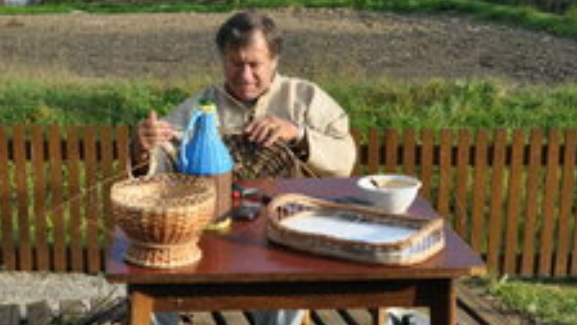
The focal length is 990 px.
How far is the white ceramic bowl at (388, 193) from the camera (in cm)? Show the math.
Edges: (356, 186), (421, 186)
Real size ~ 19.8 cm
Apparent size = 421 - 356 = 65 px
Distance = focal length * real size / apparent size = 990 * 19.8 / 65 = 301.6 cm
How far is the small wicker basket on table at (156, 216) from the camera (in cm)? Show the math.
Edges: (109, 208), (216, 208)
Real size ~ 27.7 cm
Apparent size = 216 - 109 = 107 px
Distance = focal length * real size / apparent size = 990 * 27.7 / 107 = 256.3 cm
